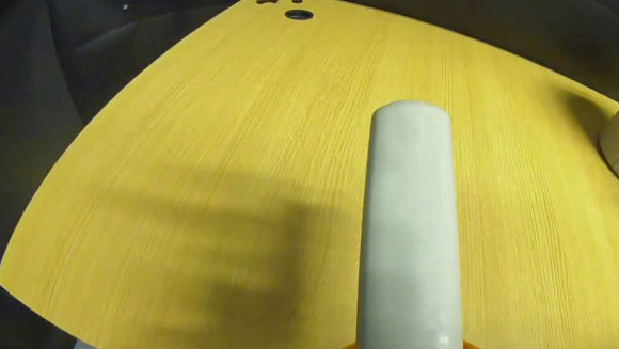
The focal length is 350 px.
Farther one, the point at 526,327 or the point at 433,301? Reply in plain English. For the point at 526,327 versus the point at 433,301, the deeper object is the point at 526,327.
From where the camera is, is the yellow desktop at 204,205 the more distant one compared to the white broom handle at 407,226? Yes.
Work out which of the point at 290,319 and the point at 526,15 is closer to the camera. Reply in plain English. Between the point at 526,15 and the point at 290,319, the nearer to the camera turns out to be the point at 290,319.
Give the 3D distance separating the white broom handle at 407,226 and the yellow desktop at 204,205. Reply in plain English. In the real scene, the white broom handle at 407,226 and the yellow desktop at 204,205 are separated by 219 millimeters, point to point.
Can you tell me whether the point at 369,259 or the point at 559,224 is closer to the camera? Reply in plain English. When the point at 369,259 and the point at 559,224 are compared by distance to the camera, the closer is the point at 369,259.
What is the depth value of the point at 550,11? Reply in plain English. Relative to the camera, the point at 550,11 sits at a depth of 459 millimeters.
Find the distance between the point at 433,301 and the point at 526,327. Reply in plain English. A string stretched from the point at 433,301 to the point at 526,327 would measure 220 millimeters.
